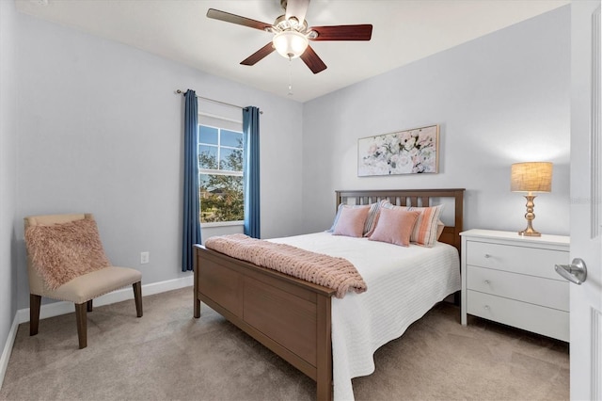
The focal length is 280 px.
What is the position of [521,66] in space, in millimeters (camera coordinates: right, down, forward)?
(1991, -1210, 2488)

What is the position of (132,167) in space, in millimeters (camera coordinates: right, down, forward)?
(-1814, -359, 2961)

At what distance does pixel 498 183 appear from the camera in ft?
8.57

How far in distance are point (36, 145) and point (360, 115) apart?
3484mm

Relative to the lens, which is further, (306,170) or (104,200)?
(306,170)

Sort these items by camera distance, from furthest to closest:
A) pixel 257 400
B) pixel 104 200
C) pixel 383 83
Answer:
pixel 383 83, pixel 104 200, pixel 257 400

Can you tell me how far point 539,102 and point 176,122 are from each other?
12.0 ft

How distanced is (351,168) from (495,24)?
2.08 meters

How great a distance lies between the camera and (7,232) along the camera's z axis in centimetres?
196

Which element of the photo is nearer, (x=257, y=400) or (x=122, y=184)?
(x=257, y=400)

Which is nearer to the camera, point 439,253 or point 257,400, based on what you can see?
point 257,400

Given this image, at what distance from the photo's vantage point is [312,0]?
216cm

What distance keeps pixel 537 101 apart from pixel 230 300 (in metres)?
3.09

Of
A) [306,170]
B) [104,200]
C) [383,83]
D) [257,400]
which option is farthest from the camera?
[306,170]

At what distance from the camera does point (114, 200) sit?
2.85 m

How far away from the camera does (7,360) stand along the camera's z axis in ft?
5.82

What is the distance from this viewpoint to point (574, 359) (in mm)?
773

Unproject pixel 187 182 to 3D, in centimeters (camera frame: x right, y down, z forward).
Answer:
(-134, -22, 326)

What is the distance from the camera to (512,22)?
246 centimetres

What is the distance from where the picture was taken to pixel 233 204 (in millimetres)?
3887

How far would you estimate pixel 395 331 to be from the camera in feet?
5.80

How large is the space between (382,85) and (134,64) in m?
2.87

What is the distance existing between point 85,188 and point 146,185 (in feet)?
1.76
